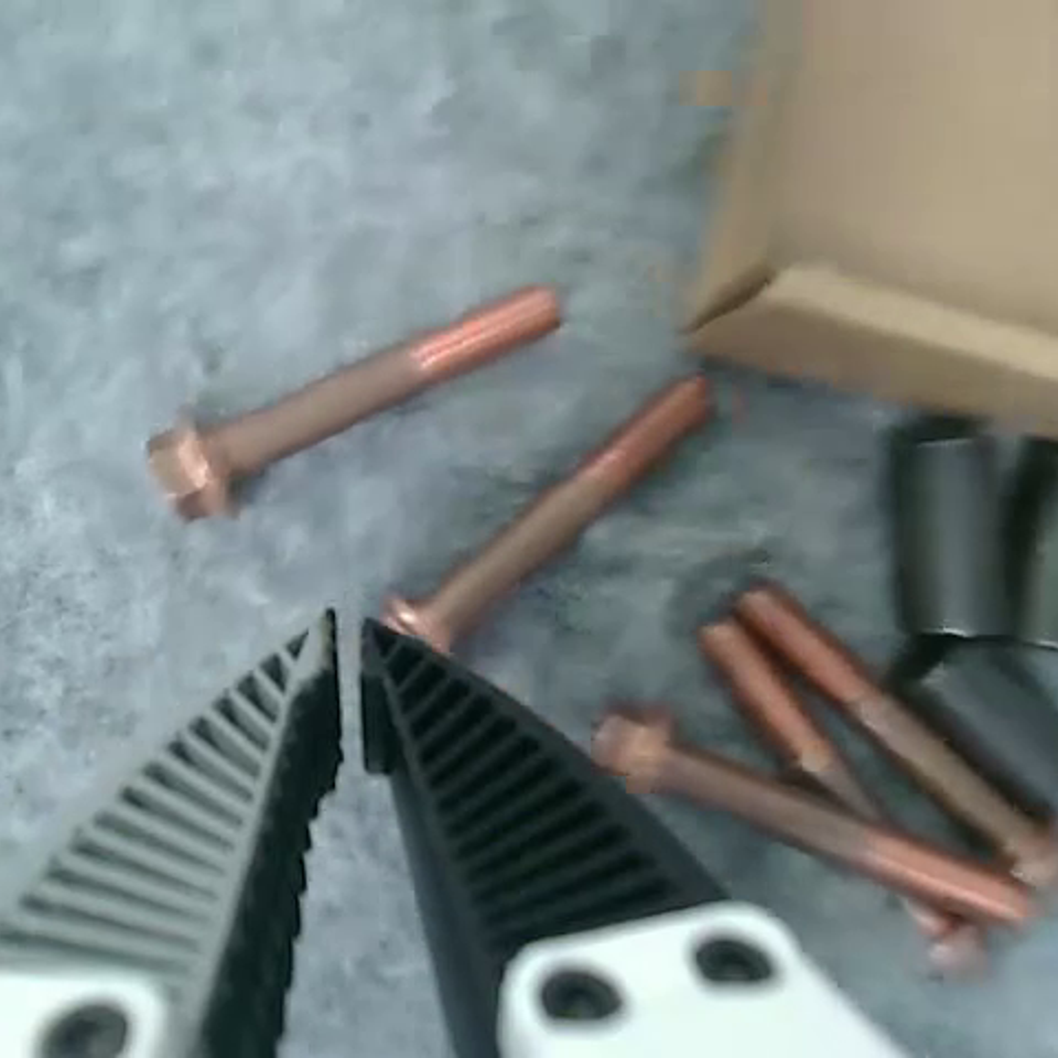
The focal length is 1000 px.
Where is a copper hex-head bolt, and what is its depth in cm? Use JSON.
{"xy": [633, 743], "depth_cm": 15.8}
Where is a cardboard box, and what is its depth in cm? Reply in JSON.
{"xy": [931, 232], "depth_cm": 15.0}
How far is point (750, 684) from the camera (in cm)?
16.6
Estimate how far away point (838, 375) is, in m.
0.16
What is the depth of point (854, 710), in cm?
16.7
